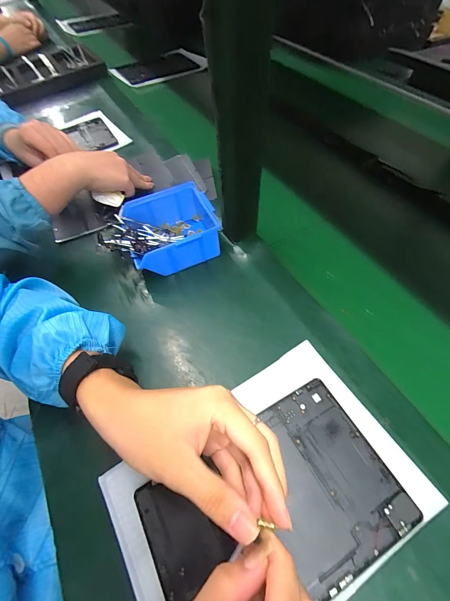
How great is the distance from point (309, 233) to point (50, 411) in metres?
0.459

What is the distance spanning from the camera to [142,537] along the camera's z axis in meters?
0.271

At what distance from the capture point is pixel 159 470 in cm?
18.9

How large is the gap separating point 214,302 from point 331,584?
32.3 cm

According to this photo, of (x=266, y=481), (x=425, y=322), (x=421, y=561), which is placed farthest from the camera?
(x=425, y=322)

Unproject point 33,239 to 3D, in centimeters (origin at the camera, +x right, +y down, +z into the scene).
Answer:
(-27.5, -8.8, 40.8)

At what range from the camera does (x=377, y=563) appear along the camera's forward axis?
25.2 centimetres

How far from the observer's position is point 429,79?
2.156 ft

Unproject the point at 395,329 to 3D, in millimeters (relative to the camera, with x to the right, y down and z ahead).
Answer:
(238, 40, 397)

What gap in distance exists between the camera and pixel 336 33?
0.946 meters

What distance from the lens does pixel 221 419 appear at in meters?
0.202

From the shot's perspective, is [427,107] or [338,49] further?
[338,49]

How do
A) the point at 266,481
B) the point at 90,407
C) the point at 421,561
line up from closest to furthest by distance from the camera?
the point at 266,481 < the point at 90,407 < the point at 421,561

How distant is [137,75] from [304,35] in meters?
0.656

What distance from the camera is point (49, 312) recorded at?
0.294 metres

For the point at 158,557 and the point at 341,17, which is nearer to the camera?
the point at 158,557

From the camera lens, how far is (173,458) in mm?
192

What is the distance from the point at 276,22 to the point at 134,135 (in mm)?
873

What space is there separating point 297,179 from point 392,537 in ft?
2.663

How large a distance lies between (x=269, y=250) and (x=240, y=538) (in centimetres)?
37.7

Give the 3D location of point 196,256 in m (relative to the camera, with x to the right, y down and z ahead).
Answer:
(-0.044, -0.069, 0.443)

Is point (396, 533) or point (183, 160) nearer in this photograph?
point (396, 533)

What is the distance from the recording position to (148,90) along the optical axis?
838mm
